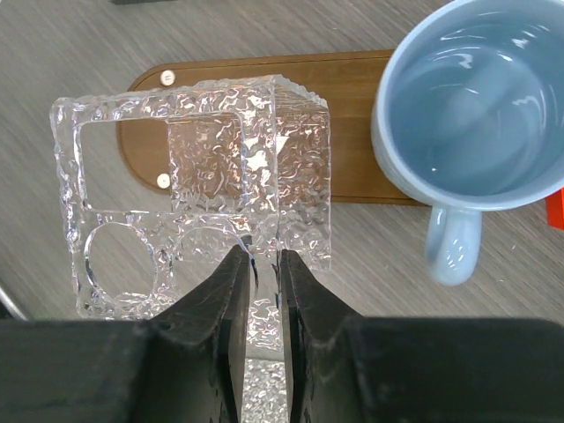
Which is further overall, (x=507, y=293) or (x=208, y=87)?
(x=507, y=293)

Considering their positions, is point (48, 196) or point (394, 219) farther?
point (48, 196)

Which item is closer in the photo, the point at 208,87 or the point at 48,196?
the point at 208,87

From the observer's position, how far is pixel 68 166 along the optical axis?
15.4cm

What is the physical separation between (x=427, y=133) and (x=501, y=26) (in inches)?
3.01

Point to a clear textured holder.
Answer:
(196, 176)

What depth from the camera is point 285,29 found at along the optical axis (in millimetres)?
288

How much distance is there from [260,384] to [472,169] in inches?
9.21

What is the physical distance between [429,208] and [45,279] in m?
0.360

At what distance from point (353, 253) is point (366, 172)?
6.7 cm

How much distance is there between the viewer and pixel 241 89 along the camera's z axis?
0.133 m

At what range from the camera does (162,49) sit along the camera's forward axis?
1.032 feet

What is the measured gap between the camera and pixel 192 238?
148mm

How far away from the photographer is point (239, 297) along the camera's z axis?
0.097 metres

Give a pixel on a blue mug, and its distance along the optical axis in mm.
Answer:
(504, 106), 225 mm

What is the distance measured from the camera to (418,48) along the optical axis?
0.176 m

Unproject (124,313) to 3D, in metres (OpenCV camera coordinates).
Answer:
(-0.067, 0.043, 0.160)

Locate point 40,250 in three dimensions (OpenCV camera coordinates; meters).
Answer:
(-0.238, 0.039, 0.367)

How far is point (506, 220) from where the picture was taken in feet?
0.861
